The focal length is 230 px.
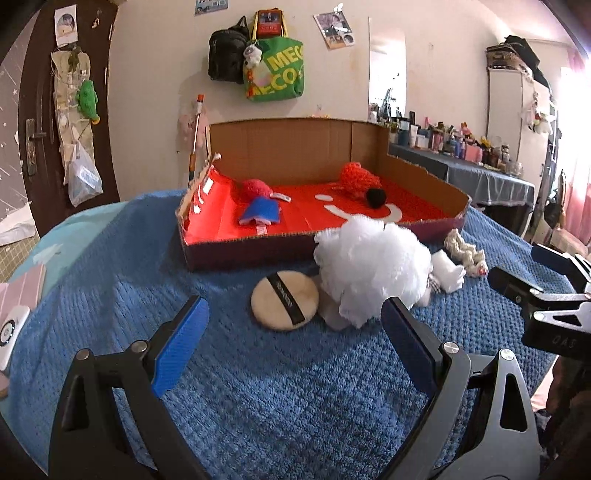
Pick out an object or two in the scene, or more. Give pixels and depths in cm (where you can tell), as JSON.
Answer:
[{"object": "cream braided rope", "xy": [465, 252]}, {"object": "blue cloth", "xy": [262, 212], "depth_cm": 30.7}, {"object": "pink-red ball", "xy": [253, 188], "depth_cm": 36.8}, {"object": "tan powder puff", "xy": [284, 304], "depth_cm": 17.0}, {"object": "black pom-pom", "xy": [376, 197], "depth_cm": 35.6}, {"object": "door", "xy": [44, 111]}]

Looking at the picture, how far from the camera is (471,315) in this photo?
15.6 centimetres

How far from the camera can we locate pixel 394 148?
120.0 centimetres

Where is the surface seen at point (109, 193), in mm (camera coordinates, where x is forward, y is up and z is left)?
(1133, 280, 1226)

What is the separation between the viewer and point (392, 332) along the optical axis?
0.09 m

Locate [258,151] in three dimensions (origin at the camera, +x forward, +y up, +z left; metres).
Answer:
(0.410, 0.161, 0.067)

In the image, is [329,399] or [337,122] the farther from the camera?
[337,122]

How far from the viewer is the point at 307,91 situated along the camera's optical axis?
3.826 feet

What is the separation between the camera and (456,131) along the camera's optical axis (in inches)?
49.14

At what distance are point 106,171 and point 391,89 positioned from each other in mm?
1977

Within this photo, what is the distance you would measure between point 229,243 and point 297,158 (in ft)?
0.95

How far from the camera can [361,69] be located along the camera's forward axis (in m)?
1.12

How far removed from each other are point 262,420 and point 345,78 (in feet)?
5.08

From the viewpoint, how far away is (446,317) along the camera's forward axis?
161 millimetres

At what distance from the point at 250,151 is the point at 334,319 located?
0.35 m

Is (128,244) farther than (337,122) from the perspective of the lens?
No

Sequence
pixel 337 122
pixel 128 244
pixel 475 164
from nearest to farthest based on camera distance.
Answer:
1. pixel 128 244
2. pixel 337 122
3. pixel 475 164

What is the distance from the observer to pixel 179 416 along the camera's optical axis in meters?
0.09
